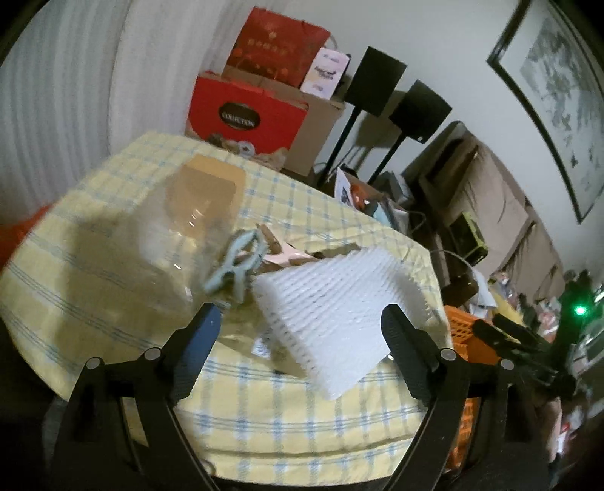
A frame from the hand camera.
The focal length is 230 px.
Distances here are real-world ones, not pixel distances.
From pixel (133, 143) to pixel (204, 161) it is 22.7 centimeters.
The depth of pixel (385, 266) is 27.5 centimeters.
The depth of pixel (321, 366) is 14.4 centimeters.
From the viewpoint of this photo, pixel (194, 365) is 7.5 centimeters away.
Pixel (212, 217) has a depth from the camera of 20.3 centimeters.
The distance between the lens and pixel (133, 143) is 28.3 centimeters.
From where the picture was taken, pixel (318, 324) is about 17.3 centimeters away.
In camera coordinates, pixel (204, 161) has a depth of 18.7 centimeters.
